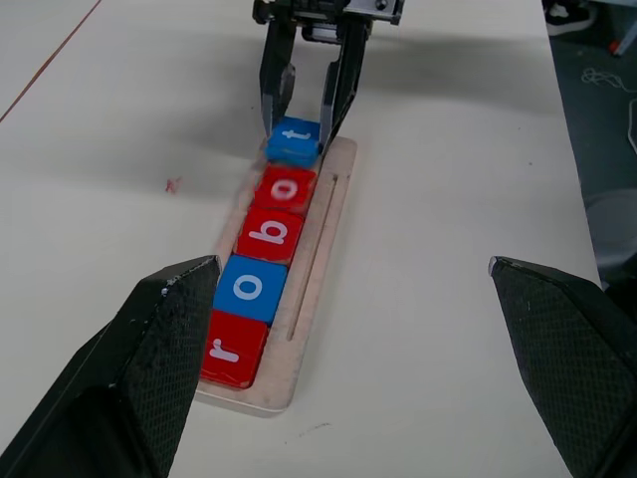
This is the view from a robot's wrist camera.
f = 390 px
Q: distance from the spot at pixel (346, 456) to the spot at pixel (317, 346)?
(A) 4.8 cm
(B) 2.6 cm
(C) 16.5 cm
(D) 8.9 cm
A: A
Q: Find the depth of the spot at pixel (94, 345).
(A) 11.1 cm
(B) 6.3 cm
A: B
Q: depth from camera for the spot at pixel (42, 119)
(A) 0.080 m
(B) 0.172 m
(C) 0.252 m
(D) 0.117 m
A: C
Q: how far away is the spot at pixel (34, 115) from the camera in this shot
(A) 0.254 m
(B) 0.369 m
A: A
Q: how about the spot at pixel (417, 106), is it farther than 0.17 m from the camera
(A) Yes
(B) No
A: A
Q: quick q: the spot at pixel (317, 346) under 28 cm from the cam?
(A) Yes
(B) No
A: A
